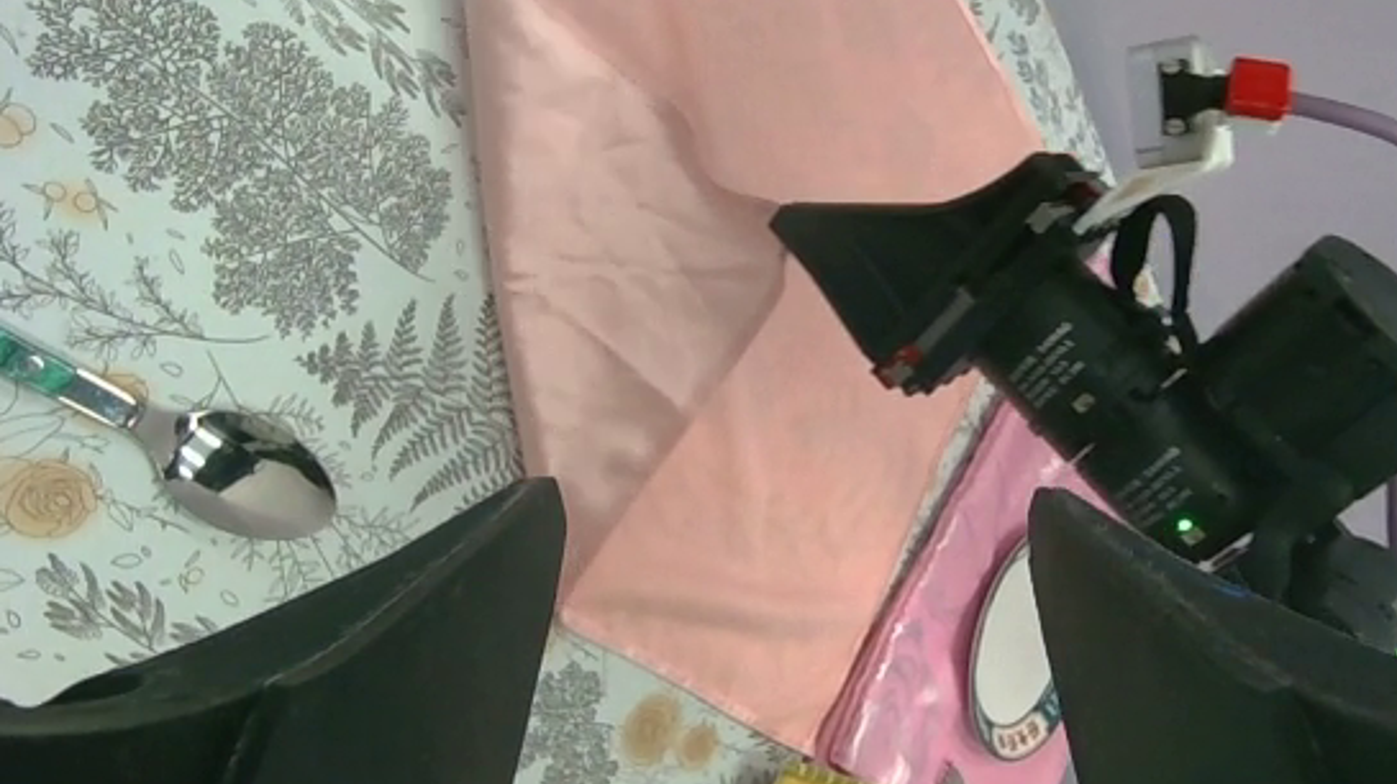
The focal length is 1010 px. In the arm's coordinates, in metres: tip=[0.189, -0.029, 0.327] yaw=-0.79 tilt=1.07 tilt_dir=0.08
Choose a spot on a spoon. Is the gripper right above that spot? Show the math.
Spoon: at (231, 467)
Where the gripper would land: (127, 351)
Error right in the image ≈ 0.024 m
Error up in the image ≈ -0.043 m
Image right, in the arm's axes = (cos(yaw), sin(yaw)) = (cos(-0.79), sin(-0.79)) = (0.704, -0.710)
Image up, in the arm's axes = (-sin(yaw), cos(yaw)) = (0.710, 0.704)
Move = error right × image right + error up × image up = 0.024 × (0.704, -0.710) + (-0.043) × (0.710, 0.704) = (-0.014, -0.047) m
Goal = tip + move = (0.189, -0.029) + (-0.014, -0.047) = (0.175, -0.076) m
Distance to move = √((-0.014)² + (-0.047)²) = 0.049 m
Lined up (within 0.02 m)? 0.049 ≥ 0.02, so no
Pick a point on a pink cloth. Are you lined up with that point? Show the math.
Pink cloth: at (721, 29)
Where the gripper would land: (127, 351)
Error right in the image ≈ 0.283 m
Error up in the image ≈ 0.151 m
Image right, in the arm's axes = (cos(yaw), sin(yaw)) = (cos(-0.79), sin(-0.79)) = (0.704, -0.710)
Image up, in the arm's axes = (-sin(yaw), cos(yaw)) = (0.710, 0.704)
Move = error right × image right + error up × image up = 0.283 × (0.704, -0.710) + 0.151 × (0.710, 0.704) = (0.306, -0.095) m
Goal = tip + move = (0.189, -0.029) + (0.306, -0.095) = (0.495, -0.124) m
Distance to move = √(0.306² + (-0.095)²) = 0.320 m
Lined up (within 0.02 m)? 0.320 ≥ 0.02, so no
